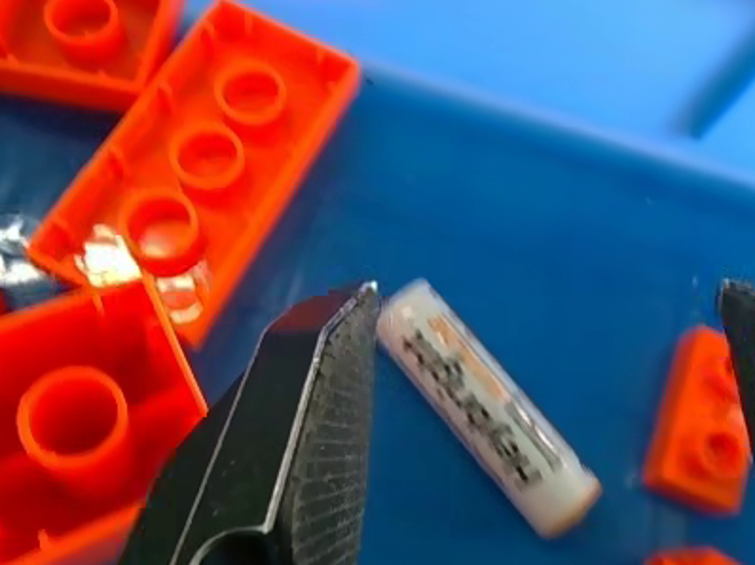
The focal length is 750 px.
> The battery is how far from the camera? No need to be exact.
5 inches
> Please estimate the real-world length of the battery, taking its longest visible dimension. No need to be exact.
2 inches
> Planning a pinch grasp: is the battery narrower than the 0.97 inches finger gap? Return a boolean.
true
